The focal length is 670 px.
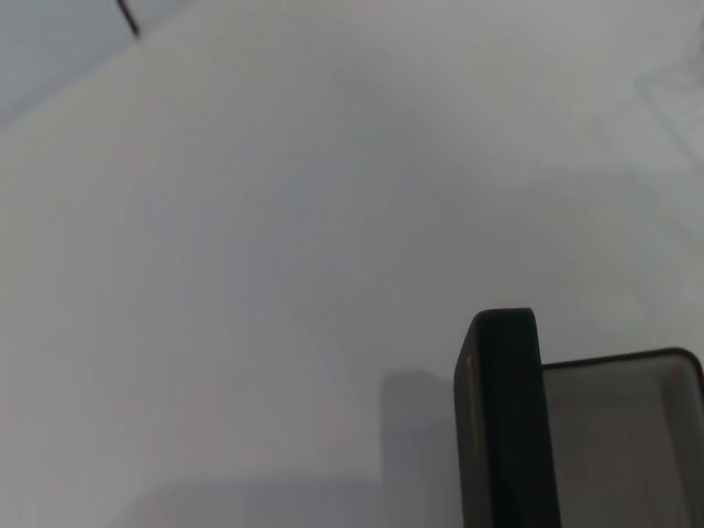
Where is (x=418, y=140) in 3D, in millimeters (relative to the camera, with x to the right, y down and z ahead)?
(39, -67, 354)

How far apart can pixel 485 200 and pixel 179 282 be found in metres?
0.157

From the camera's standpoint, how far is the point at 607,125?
1.114 feet

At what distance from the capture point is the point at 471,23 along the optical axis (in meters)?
0.383

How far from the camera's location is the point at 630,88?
0.347 metres

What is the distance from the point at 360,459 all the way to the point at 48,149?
25.6 centimetres

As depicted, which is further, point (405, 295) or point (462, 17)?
point (462, 17)

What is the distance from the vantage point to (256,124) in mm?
376

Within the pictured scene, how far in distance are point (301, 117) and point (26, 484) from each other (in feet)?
0.743

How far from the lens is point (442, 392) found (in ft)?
0.948

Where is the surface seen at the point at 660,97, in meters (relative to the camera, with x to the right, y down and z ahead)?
(0.159, -0.086, 0.341)

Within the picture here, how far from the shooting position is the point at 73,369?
12.66 inches

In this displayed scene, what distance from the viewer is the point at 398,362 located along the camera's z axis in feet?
0.979

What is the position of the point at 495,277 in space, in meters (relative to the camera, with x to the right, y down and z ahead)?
(0.070, 0.005, 0.311)

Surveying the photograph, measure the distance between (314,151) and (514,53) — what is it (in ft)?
0.401

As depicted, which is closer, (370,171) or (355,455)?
(355,455)

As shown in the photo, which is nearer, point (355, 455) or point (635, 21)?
point (355, 455)

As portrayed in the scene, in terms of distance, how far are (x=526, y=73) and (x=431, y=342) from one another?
0.162 metres

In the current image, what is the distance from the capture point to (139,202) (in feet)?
1.192

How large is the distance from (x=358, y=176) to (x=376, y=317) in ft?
0.264

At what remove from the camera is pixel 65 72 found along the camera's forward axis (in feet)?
1.358
